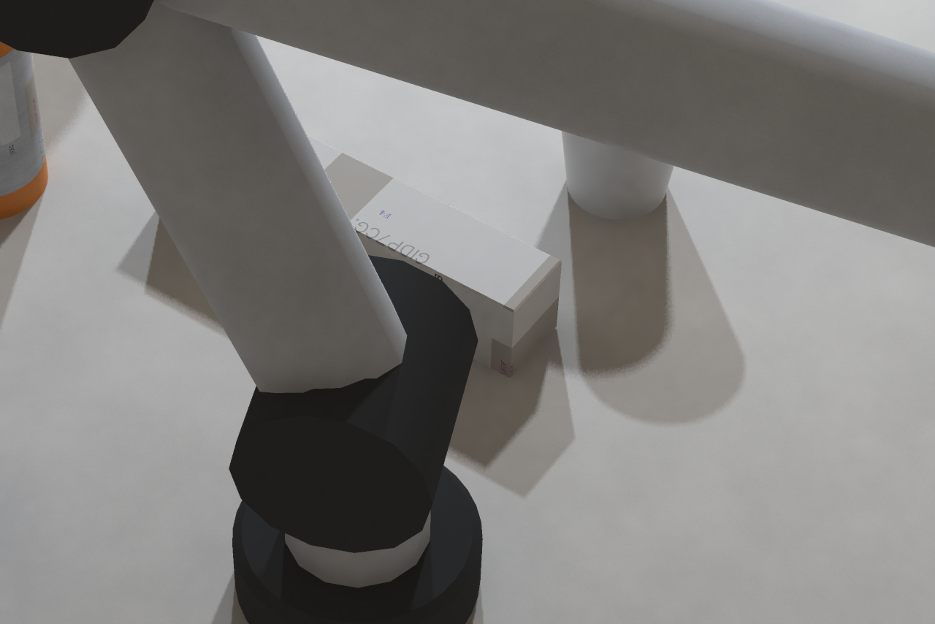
- If I'm looking through this camera, how far away is the surface at (394, 584) in cm?
- 98.3 centimetres
- which is nearer, the surface at (316, 362) or the surface at (64, 120)
- the surface at (316, 362)
- Estimate the distance from the camera to the surface at (536, 118). Answer in cm.
- 79.0 centimetres
- Which one is closer up, the surface at (497, 113) or the surface at (448, 571)?
- the surface at (448, 571)
- If I'm looking through this camera, how far away is the surface at (632, 156) in cm?
- 113.9 centimetres
- I'm wondering how far the surface at (394, 584) is from the surface at (536, 118). Answer in cm.
- 26.3 centimetres
